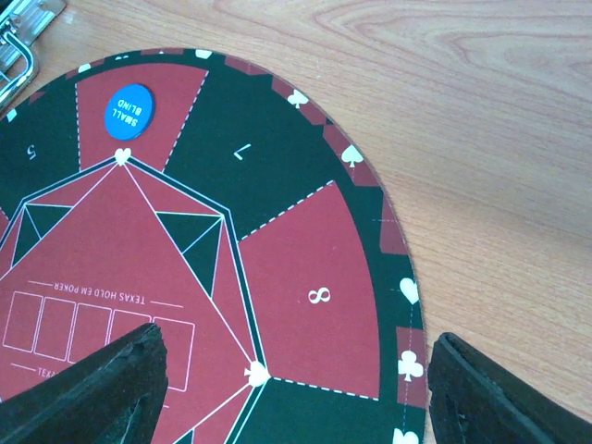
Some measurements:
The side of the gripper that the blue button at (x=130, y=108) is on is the left.
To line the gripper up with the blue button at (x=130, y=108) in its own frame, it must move 1.7 cm up.
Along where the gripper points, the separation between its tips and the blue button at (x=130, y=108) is 23.6 cm.
